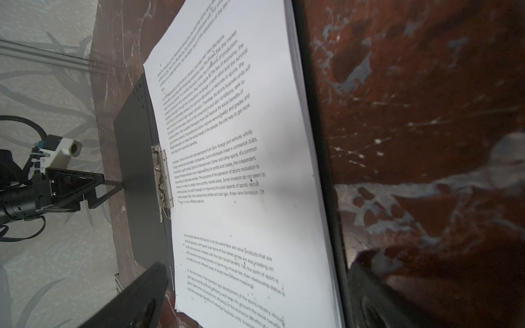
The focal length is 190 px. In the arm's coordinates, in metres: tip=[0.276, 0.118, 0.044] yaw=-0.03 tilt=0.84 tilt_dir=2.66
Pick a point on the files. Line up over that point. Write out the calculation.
Files: pixel (241, 170)
Where the gripper would land: (290, 244)
Gap right in the picture ≈ -0.045 m
Gap up in the picture ≈ 0.039 m
Picture right, in the arm's axes = (cos(yaw), sin(yaw)) = (cos(-0.03), sin(-0.03)) = (1.000, -0.030)
Picture up, in the arm's axes = (-sin(yaw), cos(yaw)) = (0.030, 1.000)
Move = gap right * picture right + gap up * picture up = -0.045 * (1.000, -0.030) + 0.039 * (0.030, 1.000) = (-0.044, 0.040) m
Target = tip + move = (0.276, 0.118) + (-0.044, 0.040) = (0.232, 0.158) m
Distance to move = sqrt((-0.044)^2 + 0.040^2) = 0.059 m
Lined up already (within 0.02 m)? 0.059 >= 0.02, so no
